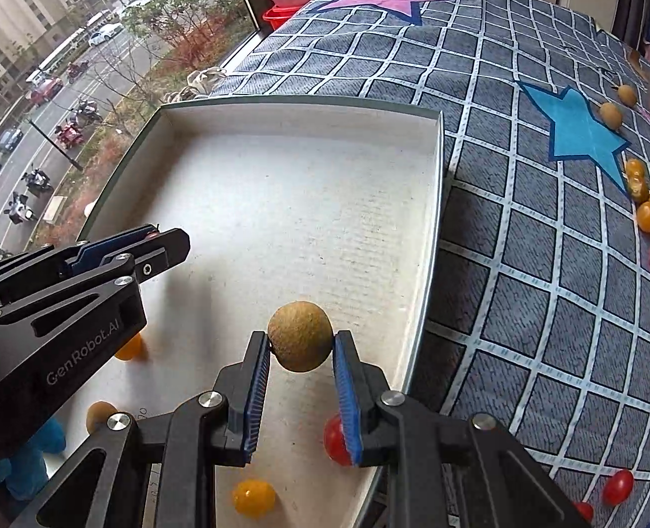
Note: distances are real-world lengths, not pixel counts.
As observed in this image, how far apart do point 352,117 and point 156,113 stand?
151mm

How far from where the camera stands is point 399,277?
15.0 centimetres

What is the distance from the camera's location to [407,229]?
15.9 centimetres

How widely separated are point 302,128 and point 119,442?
197 mm

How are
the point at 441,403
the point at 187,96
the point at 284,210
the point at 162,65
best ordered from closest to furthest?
the point at 441,403
the point at 284,210
the point at 187,96
the point at 162,65

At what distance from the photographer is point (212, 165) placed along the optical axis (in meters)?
0.199

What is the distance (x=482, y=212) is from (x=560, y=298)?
0.067m

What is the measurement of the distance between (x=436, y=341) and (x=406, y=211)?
7.1 cm

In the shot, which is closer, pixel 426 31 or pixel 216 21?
pixel 426 31

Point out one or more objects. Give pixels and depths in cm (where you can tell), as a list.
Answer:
- small brown fruit [101, 414]
- checked cloth [531, 272]: 14.1 cm
- round brown fruit [300, 336]: 11.2 cm

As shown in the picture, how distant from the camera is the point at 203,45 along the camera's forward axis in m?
1.016

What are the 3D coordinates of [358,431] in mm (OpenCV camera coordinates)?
(9, 44, 72)

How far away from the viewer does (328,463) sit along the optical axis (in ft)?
0.388

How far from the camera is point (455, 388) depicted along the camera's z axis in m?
0.126

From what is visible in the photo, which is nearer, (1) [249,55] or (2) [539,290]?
(2) [539,290]

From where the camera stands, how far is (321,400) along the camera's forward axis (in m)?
0.131

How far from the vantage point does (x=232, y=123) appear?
0.669 feet

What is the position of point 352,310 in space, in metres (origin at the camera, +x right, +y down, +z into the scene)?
(0.013, 0.022, 0.146)
